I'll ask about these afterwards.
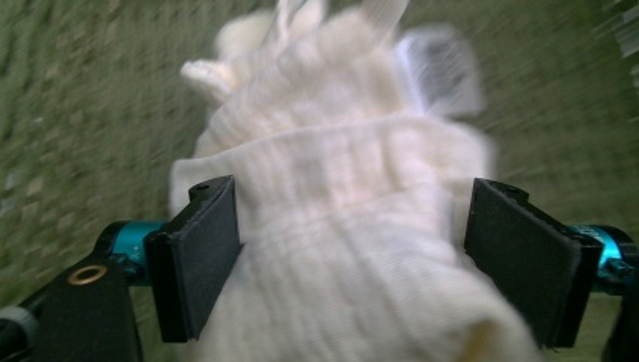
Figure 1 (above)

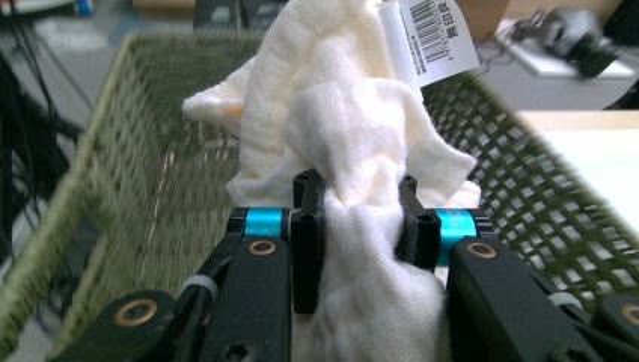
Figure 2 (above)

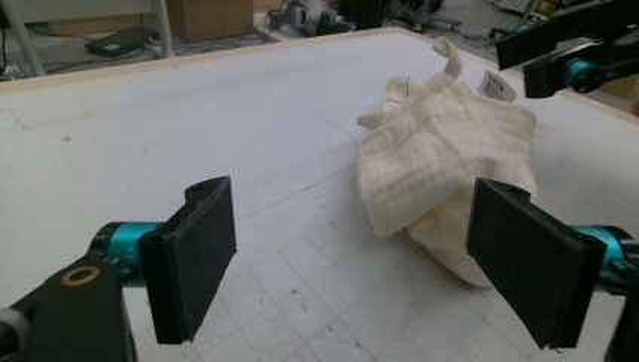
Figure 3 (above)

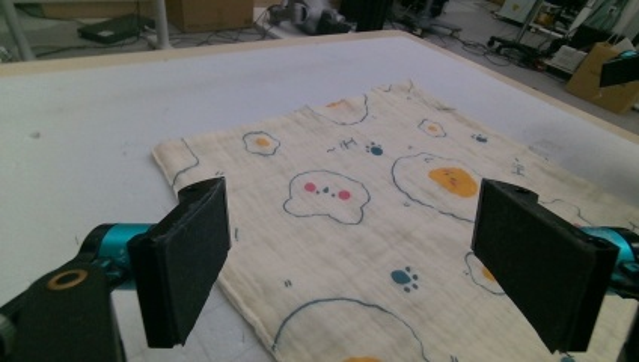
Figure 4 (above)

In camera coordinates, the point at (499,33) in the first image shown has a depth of 6.9 in.
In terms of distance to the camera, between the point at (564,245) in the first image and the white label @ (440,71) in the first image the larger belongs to the white label @ (440,71) in the first image.
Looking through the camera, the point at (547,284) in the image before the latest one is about 2.6 in away.
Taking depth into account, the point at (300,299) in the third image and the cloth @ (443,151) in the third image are 4.1 in apart.
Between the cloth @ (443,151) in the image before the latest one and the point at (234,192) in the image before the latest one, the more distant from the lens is the point at (234,192) in the image before the latest one.
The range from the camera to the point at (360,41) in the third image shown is 19.8 in.
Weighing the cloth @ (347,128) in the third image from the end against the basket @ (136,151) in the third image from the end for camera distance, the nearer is the cloth.
